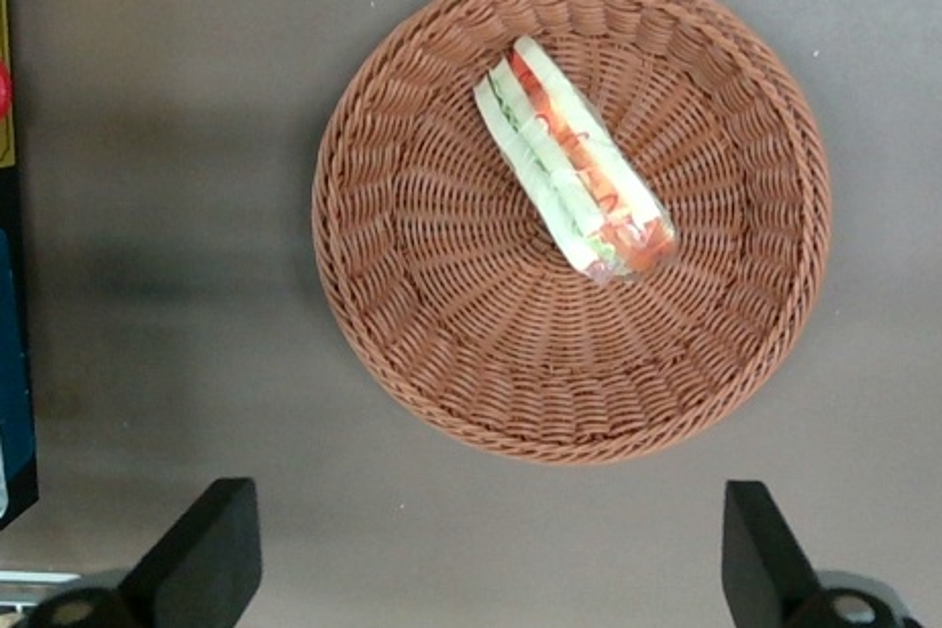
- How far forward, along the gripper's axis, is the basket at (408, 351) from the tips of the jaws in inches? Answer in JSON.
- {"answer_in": 12.7}
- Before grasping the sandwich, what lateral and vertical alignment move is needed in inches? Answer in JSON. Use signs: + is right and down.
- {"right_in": 0.9, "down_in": -2.0}
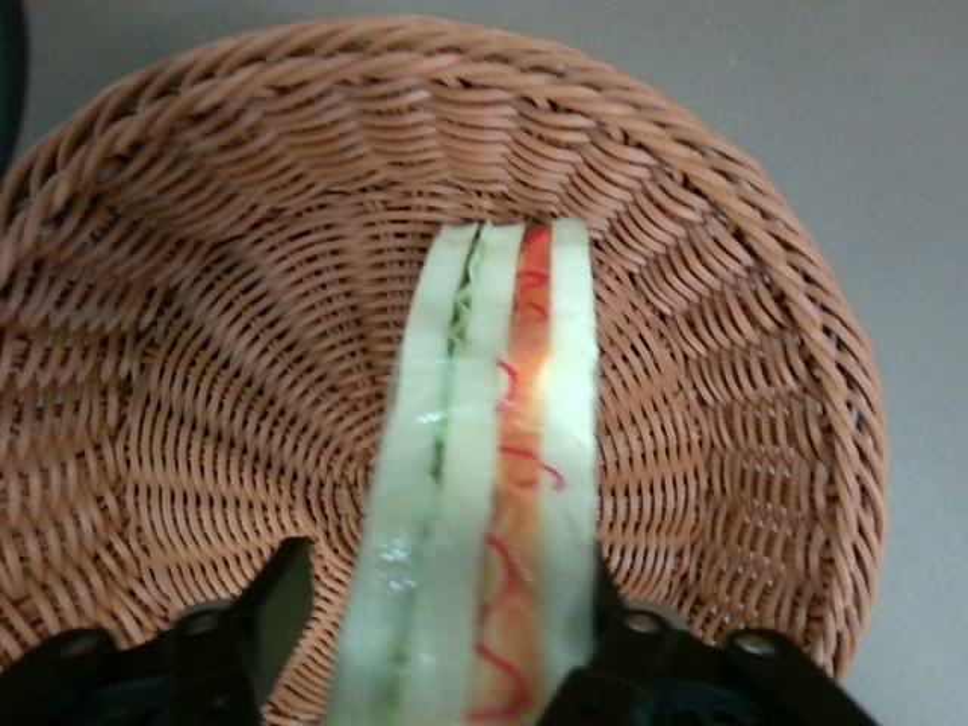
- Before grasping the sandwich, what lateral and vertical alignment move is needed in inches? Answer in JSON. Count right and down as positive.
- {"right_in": 0.4, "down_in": -1.1}
